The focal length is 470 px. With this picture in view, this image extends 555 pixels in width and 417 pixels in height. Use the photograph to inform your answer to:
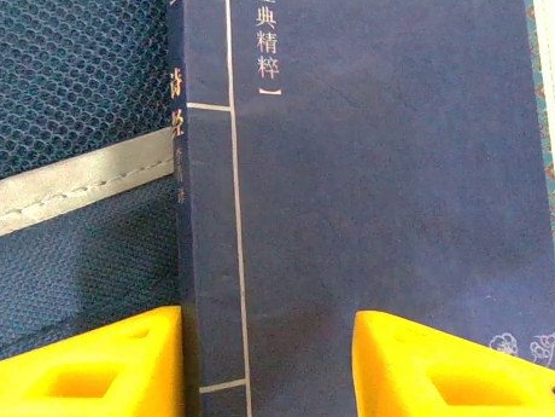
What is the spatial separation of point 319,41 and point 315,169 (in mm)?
28

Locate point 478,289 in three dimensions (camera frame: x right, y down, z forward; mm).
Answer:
(47, 19, 111)

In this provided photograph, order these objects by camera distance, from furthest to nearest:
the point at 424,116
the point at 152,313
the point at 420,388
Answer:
1. the point at 424,116
2. the point at 152,313
3. the point at 420,388

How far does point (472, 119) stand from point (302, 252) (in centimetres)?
5.6

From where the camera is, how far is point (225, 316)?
8.9cm

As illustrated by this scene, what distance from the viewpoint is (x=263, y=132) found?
0.313 feet

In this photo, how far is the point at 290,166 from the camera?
0.319 ft

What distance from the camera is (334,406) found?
97 millimetres

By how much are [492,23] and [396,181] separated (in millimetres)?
52

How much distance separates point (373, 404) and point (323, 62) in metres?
0.069

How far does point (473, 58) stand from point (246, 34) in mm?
59

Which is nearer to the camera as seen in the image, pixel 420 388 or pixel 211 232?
pixel 420 388

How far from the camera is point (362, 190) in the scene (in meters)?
0.104

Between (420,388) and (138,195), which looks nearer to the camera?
(420,388)

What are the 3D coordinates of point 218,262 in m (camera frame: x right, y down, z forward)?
(-0.011, 0.010, 0.089)

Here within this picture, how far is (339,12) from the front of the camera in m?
0.104

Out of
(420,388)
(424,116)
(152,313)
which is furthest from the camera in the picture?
(424,116)

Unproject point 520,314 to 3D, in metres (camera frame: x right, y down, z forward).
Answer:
(0.058, 0.025, 0.113)

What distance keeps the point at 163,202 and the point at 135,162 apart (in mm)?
11

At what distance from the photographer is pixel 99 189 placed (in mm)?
102

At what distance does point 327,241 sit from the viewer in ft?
0.326

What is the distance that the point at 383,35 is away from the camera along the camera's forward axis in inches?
4.26
